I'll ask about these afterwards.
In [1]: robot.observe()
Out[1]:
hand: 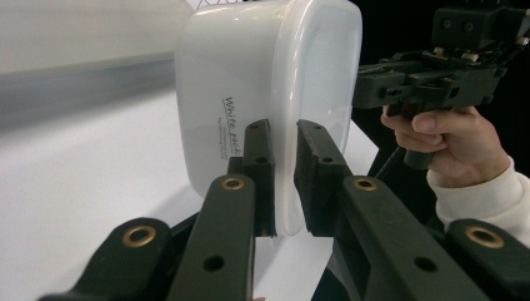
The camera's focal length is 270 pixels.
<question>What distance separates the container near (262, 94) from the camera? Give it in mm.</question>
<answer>132 millimeters.</answer>
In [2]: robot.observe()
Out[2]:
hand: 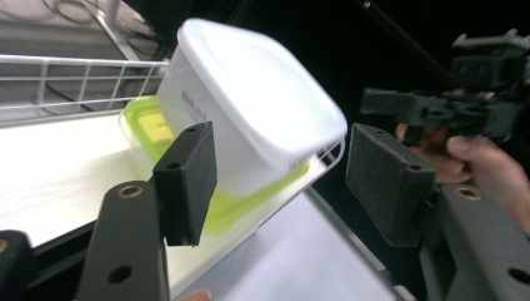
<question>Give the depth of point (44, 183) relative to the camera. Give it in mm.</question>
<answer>176 millimeters.</answer>
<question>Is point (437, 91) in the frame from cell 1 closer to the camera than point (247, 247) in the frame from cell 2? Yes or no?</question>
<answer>Yes.</answer>
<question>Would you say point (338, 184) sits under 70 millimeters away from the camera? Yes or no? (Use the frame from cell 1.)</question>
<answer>No.</answer>
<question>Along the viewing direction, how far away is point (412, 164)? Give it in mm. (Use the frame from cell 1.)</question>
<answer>271 millimeters.</answer>
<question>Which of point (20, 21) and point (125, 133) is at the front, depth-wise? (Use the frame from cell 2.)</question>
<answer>Point (125, 133).</answer>
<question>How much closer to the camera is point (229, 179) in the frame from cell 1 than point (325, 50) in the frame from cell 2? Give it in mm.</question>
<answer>1200 millimeters.</answer>
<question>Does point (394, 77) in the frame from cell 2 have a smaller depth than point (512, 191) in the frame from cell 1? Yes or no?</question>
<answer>No.</answer>
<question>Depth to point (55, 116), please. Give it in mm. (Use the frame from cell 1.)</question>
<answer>222 millimeters.</answer>
